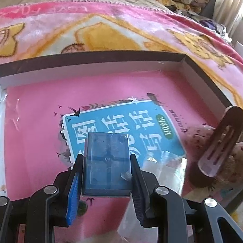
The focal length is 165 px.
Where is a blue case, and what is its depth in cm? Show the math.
Location: (107, 164)
Edge pixels: (83, 163), (130, 165)
Size in pixels = √((130 − 83)² + (165 − 163)²) = 47 px
Real size ≈ 3.0 cm
Distance from the camera = focal length × real size ÷ size in pixels = 165 × 3.0 ÷ 47 = 10.5 cm
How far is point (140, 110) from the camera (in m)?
0.193
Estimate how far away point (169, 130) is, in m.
0.183
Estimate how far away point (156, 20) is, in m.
0.461
